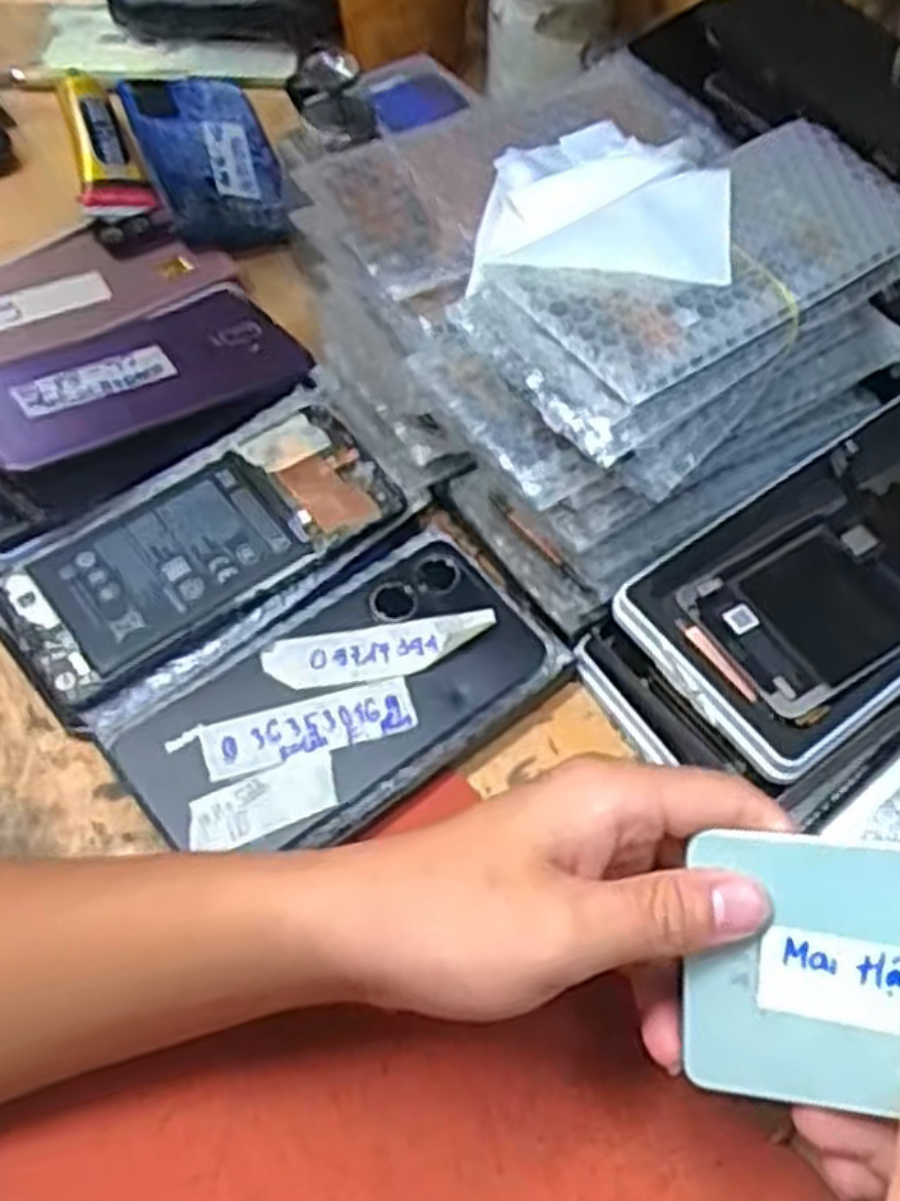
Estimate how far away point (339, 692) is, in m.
0.425
